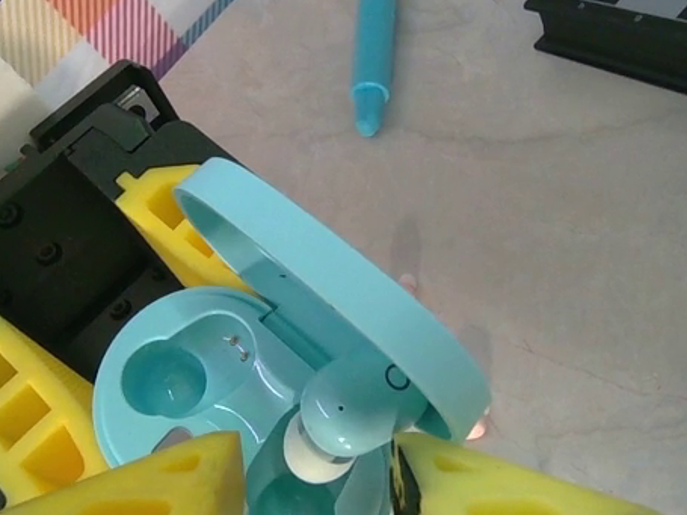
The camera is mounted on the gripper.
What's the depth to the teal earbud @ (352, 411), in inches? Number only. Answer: 3.4
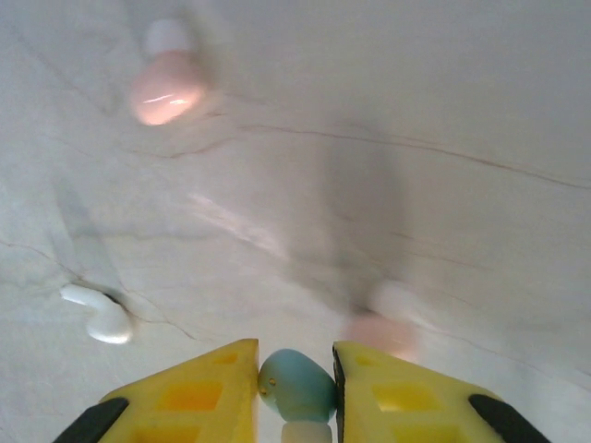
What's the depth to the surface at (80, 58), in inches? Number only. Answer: 4.4
